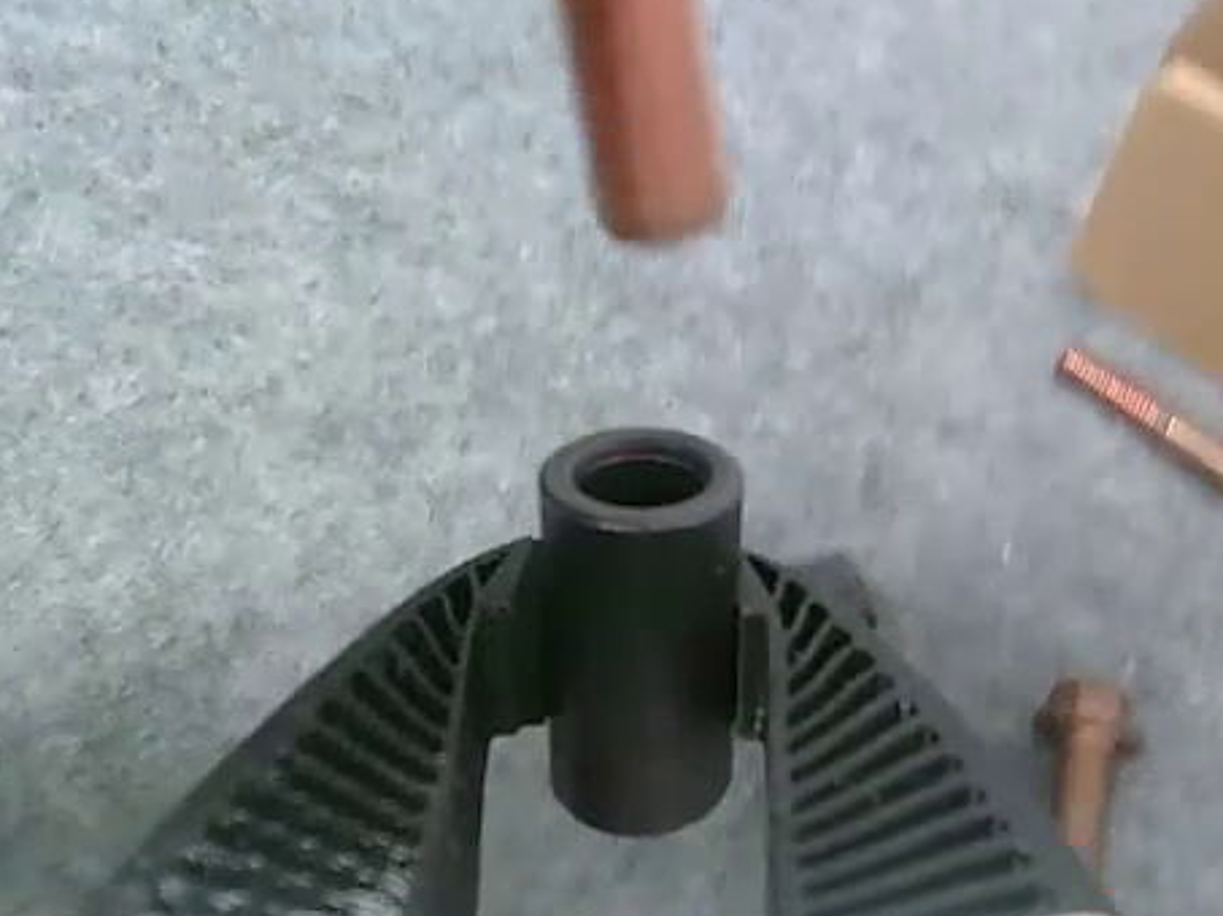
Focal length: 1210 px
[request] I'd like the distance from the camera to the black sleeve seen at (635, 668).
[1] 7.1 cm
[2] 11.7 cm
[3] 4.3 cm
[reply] 2
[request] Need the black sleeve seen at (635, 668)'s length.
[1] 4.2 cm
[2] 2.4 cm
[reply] 1
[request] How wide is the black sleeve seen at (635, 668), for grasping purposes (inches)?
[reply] 0.7 in
